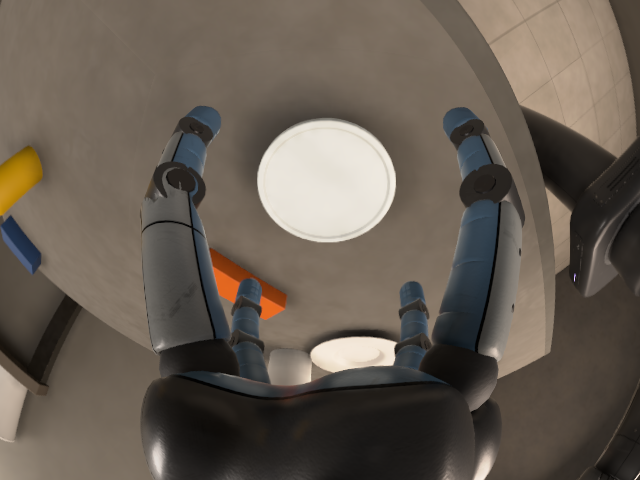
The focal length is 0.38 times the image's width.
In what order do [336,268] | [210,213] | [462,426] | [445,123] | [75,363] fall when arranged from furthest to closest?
[75,363], [336,268], [210,213], [445,123], [462,426]

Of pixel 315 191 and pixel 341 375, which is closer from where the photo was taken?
pixel 341 375

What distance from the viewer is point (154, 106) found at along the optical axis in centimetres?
17.4

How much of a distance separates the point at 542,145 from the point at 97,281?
3.441ft

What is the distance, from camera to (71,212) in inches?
10.24

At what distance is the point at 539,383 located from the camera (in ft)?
3.718

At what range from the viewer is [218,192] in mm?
240

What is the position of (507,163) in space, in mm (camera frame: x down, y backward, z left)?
(-81, -196, -198)

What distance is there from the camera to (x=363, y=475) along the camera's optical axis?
1.8cm

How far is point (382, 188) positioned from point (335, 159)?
0.046 meters

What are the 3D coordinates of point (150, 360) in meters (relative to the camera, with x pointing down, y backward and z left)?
(0.664, -1.004, 0.933)

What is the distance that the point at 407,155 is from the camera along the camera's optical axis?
0.674ft

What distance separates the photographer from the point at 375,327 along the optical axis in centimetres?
40.3

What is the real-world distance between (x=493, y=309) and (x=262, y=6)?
0.744ft

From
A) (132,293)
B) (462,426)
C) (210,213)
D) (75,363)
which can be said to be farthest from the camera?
(75,363)

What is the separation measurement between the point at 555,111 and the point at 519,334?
115.4 centimetres

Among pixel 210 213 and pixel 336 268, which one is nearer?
pixel 210 213

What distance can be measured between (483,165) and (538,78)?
1341 mm

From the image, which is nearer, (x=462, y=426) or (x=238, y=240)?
(x=462, y=426)

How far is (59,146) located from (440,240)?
53.7 cm

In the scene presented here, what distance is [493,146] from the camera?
0.064 metres

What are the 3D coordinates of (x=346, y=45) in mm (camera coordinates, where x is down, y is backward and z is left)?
(-150, -146, -20)

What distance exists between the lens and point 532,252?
0.902ft
